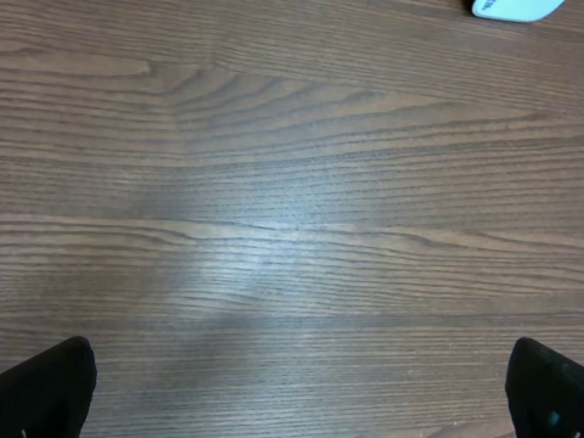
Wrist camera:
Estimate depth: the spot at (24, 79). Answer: 28.0 centimeters
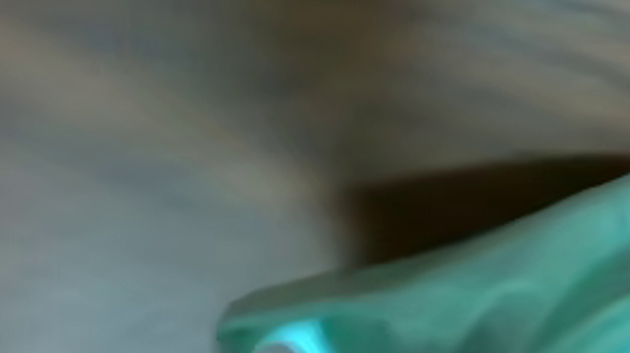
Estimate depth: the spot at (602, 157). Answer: 10.7 centimeters
